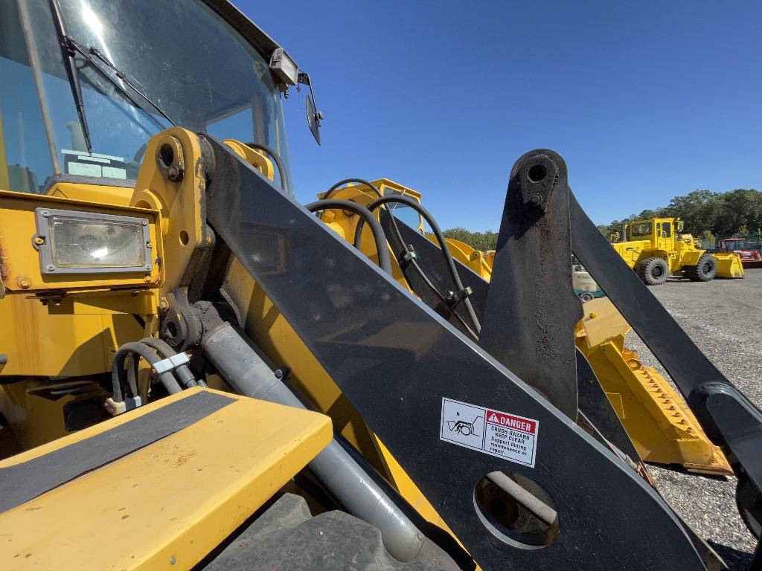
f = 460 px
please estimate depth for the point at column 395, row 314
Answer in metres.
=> approx. 1.34 m
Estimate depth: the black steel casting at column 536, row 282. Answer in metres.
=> approx. 1.45 m
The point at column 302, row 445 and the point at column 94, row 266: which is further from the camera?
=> the point at column 94, row 266
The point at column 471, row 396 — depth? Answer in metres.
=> approx. 1.27 m
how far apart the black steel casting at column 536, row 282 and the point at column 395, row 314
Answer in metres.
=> approx. 0.47 m
